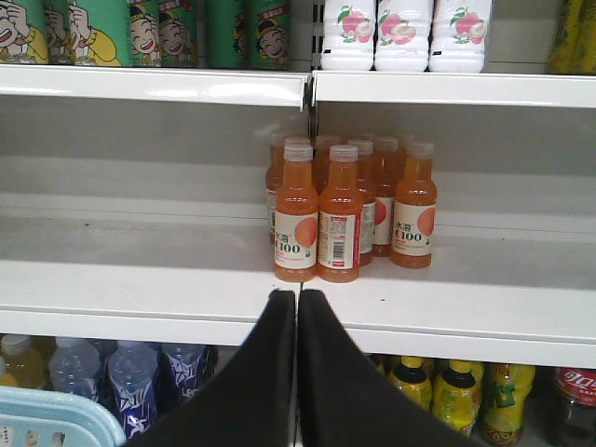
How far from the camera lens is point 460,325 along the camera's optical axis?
0.567 m

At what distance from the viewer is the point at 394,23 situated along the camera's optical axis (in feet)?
1.722

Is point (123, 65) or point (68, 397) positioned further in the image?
point (123, 65)

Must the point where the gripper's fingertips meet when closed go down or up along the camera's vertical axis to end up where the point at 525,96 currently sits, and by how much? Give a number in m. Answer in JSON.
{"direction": "up", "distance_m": 0.142}

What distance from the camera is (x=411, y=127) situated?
0.822 m

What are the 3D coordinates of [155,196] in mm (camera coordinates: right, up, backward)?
(-268, 27, -884)

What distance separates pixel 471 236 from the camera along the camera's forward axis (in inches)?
33.89

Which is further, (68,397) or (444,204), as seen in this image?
(444,204)

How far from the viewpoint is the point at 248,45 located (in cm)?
74.4

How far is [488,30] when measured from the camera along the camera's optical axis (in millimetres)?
530

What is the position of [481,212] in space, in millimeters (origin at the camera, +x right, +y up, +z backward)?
(345, -5, -852)

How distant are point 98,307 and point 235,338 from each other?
17.9 centimetres

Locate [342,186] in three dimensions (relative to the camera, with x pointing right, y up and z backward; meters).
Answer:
(0.065, 0.032, -0.635)

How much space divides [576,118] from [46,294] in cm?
87.5

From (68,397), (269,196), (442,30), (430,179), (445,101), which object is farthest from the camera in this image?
(269,196)

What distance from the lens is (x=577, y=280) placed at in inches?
27.37

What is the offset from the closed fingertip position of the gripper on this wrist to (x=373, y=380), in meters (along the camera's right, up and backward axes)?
(0.013, 0.002, 0.044)

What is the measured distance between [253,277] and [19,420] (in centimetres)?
38.6

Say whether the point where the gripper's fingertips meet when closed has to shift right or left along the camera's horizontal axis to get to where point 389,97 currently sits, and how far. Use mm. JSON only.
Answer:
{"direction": "right", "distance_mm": 95}

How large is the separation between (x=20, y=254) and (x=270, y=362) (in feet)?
2.580

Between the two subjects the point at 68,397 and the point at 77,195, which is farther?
the point at 77,195

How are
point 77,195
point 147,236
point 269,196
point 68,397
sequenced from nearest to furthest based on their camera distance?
point 68,397 → point 269,196 → point 147,236 → point 77,195

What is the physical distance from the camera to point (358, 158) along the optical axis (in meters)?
0.634

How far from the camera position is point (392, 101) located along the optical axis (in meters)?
0.462

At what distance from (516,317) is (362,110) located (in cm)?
42.2

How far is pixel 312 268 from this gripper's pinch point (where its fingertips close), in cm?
55.4

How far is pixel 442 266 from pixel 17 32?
2.121 feet
